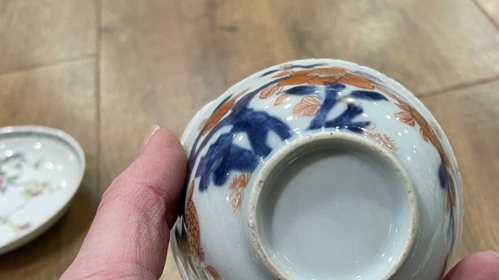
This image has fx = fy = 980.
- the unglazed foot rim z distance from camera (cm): 26.2
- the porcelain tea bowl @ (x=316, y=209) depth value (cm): 26.3
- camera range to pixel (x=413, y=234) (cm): 26.1
